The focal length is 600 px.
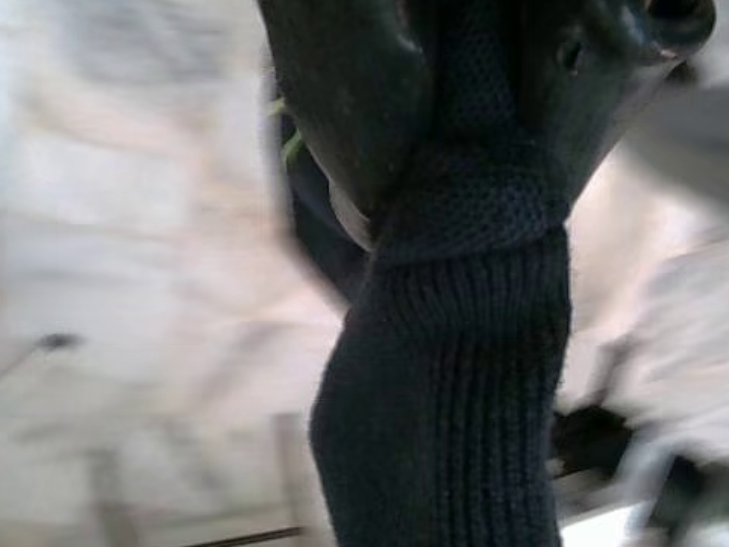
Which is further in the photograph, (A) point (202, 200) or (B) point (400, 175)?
(A) point (202, 200)

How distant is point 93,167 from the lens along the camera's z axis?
87.9 cm

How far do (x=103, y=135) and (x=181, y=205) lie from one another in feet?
0.450

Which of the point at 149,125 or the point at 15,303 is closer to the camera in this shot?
the point at 149,125

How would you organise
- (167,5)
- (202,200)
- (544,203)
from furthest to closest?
(202,200), (167,5), (544,203)

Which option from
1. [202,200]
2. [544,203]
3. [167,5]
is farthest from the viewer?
[202,200]

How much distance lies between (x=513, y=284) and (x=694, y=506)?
1.037 ft

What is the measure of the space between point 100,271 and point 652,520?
880 mm

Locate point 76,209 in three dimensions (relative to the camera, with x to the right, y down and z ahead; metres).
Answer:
(-0.422, -0.092, 0.908)

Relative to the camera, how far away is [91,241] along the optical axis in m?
0.936

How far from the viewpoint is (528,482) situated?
0.201ft

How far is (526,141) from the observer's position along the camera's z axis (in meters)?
0.062

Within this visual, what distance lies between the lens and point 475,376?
6.2cm

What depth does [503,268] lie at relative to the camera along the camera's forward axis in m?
0.060

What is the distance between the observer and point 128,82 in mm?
828

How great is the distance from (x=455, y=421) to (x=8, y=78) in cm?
93.6

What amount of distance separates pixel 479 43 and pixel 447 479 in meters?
0.045

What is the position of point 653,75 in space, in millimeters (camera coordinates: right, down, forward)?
(29, -20, 60)

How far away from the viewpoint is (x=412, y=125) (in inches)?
2.48

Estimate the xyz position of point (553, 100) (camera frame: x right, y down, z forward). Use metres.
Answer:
(0.019, -0.017, 0.060)

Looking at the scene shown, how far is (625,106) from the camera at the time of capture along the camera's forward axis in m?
0.063

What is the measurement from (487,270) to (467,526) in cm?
2.7

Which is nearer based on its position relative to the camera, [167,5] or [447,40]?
[447,40]
